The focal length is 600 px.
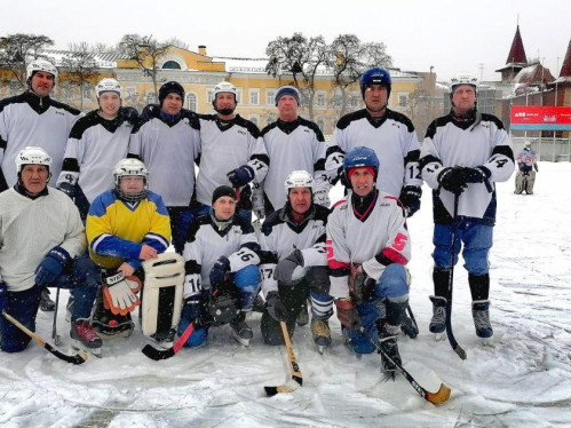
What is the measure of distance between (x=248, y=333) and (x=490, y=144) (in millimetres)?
2219

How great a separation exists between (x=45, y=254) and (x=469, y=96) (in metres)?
3.19

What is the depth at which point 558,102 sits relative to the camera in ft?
182

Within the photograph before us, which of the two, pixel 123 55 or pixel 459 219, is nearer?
pixel 459 219

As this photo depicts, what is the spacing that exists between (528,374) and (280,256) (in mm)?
1752

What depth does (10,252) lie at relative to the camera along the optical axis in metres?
3.99

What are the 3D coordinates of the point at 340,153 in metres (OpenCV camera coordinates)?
(0.42, -0.46, 4.58)

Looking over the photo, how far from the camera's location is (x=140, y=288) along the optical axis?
418cm

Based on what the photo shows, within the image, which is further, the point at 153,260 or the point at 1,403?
the point at 153,260

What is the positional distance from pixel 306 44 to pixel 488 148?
47482 millimetres

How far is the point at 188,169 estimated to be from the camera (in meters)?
4.90

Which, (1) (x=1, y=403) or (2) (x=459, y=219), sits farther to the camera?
(2) (x=459, y=219)

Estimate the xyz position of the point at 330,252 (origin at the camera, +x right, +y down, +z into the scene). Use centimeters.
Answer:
(29, 25, 395)

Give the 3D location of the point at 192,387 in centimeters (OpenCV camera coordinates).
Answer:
(-52, 97, 336)

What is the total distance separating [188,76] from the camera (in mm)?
54099

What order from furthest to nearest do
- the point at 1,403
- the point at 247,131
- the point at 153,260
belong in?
the point at 247,131 > the point at 153,260 > the point at 1,403

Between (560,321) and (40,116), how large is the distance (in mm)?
4441

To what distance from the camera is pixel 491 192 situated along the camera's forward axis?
427 cm

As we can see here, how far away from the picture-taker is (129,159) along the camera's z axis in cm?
420

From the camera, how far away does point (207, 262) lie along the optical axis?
423 cm

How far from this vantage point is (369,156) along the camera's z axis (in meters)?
3.93

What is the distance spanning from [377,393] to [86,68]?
51953 mm

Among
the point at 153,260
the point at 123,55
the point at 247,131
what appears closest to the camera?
the point at 153,260
